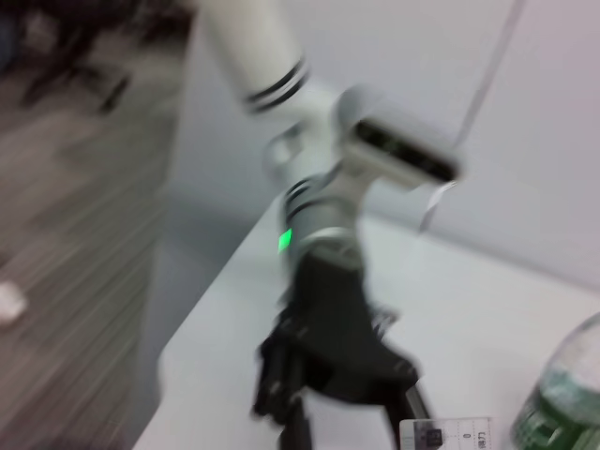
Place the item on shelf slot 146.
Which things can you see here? A robot arm with a gripper and camera, a white table, a clear and green container, a small white printed item, a grey floor and the base of a chair.
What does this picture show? A blurry view of a white robot arm with a black gripper reaching over a white table beside a grey carpeted floor.
What's the range from the camera to the spot at pixel column 467, row 100? In centimeters, please. Roughly is fine. Number only. 74
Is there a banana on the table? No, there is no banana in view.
What's the range from the camera to the spot at pixel column 502, row 127? In centimeters, please. Roughly is fine. Number only. 74
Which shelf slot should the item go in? Slot 146
Tell me the distance from the camera to the bottle located at column 562, row 403. In centimeters, please. Roughly is fine. Number only. 41
What's the distance between the bottle located at column 562, row 403 and the spot at pixel column 502, row 127? In centimeters, please. Roughly is fine. Number only. 43
